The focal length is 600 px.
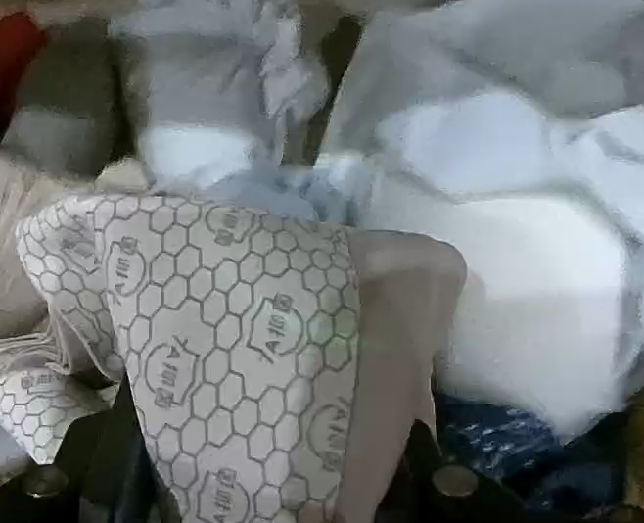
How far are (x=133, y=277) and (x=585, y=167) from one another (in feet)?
0.429

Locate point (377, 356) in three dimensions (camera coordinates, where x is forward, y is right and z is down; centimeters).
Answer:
(9.4, 0.9, 1.5)

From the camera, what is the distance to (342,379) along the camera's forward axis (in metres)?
0.091

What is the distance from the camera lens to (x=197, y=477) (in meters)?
0.092

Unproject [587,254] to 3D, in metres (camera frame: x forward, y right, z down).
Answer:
(0.164, 0.078, -0.001)

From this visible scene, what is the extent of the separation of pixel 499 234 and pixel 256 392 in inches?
4.23

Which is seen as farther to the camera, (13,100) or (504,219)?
(13,100)

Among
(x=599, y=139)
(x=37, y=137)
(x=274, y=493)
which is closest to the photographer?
(x=274, y=493)

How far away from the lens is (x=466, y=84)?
0.176m

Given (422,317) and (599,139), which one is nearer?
(422,317)

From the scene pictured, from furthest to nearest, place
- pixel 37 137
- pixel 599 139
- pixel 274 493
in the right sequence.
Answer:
pixel 37 137
pixel 599 139
pixel 274 493

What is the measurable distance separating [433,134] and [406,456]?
0.375ft

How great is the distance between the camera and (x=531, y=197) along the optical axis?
17.0cm

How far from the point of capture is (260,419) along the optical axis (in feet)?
0.298

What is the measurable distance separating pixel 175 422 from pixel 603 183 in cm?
13.6

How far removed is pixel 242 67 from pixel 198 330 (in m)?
0.163

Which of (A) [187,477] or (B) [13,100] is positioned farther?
(B) [13,100]

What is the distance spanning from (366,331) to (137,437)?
1.60 inches

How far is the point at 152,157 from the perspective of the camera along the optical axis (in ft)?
0.767

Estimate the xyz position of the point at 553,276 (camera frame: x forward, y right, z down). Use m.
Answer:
(0.168, 0.068, 0.005)

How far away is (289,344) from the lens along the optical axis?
0.092 meters

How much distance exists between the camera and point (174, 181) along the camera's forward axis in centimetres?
23.1

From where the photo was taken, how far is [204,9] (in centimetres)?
23.3
